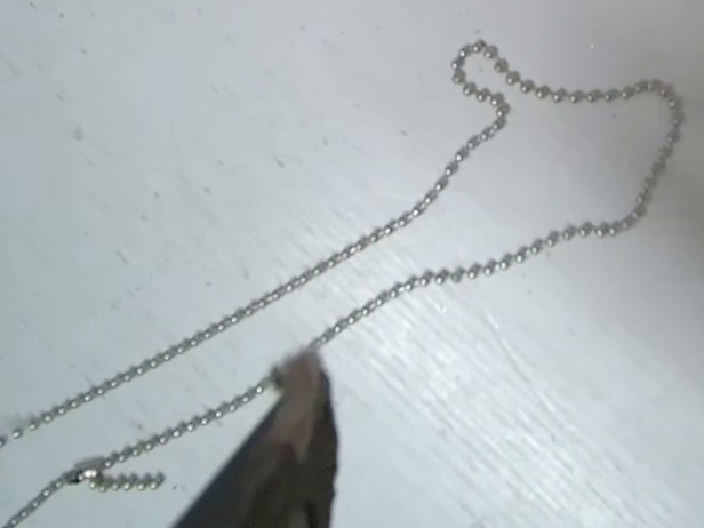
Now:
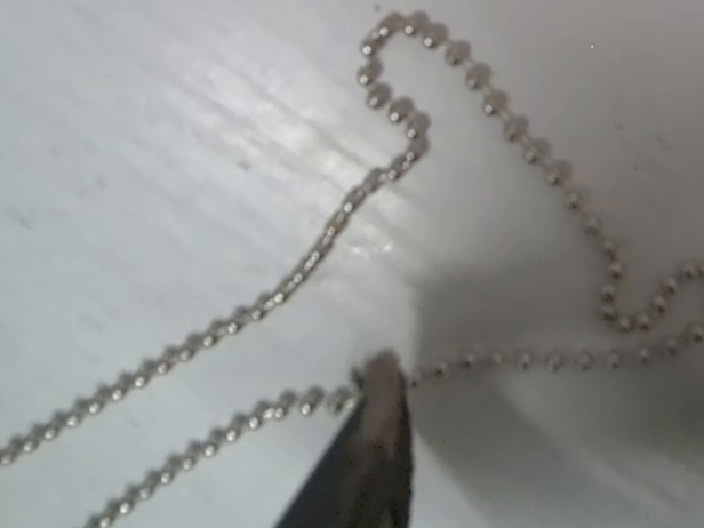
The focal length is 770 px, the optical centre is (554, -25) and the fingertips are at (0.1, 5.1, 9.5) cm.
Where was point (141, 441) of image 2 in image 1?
[324, 307]
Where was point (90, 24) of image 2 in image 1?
[331, 50]
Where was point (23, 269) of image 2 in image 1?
[275, 193]
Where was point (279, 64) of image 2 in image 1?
[428, 74]
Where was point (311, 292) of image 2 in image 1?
[435, 208]
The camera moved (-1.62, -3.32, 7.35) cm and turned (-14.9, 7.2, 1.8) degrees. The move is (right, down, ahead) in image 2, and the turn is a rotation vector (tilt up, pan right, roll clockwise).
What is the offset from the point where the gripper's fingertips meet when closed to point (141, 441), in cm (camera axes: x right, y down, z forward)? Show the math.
In image 1: (324, 307)
Lens distortion: small
Without the rotation = (324, 307) rotated by (14.9, -7.2, -1.8) degrees = (243, 106)
Disparity in y = 106 − 441 = -335 px
Pixels from centre = 106 − (-25) = 131 px
Depth = (focal length × move down − pixels from centre × move ahead) / disparity = (770 × (-3.32) − 131 × 7.35) / (-335) = (-2556.4 − 962.85) / (-335) = -3519.25 / (-335) = 10.5 cm
Right of the camera ≈ -5.7 cm
Down from the camera ≈ 5.9 cm
Offset = (right, down, depth) − fingertips = (-5.7, 5.9, 10.5) − (0.1, 5.1, 9.5) = (-5.8, 0.8, 1.0) cm
If I closed now, would that point be between the fingertips? no
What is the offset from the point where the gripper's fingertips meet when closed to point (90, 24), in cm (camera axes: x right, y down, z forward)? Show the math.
In image 1: (331, 50)
Lens distortion: small
Without the rotation = (331, 50) rotated by (14.9, -7.2, -1.8) degrees = (218, -144)
Disparity in y = -144 − 24 = -168 px
Pixels from centre = -144 − (-25) = -119 px
Depth = (focal length × move down − pixels from centre × move ahead) / disparity = (770 × (-3.32) − (-119) × 7.35) / (-168) = (-2556.4 − (-874.65)) / (-168) = -1681.75 / (-168) = 10.0 cm
Right of the camera = (x − centre x) × depth / focal length = (90 − 554) × 10.0 / 770 = -6.0 cm
Down from the camera = (y − centre y) × depth / focal length = (24 − (-25)) × 10.0 / 770 = 0.6 cm
Offset = (right, down, depth) − fingertips = (-6.0, 0.6, 10.0) − (0.1, 5.1, 9.5) = (-6.1, -4.5, 0.5) cm
If I closed now, would that point be between the fingertips? no
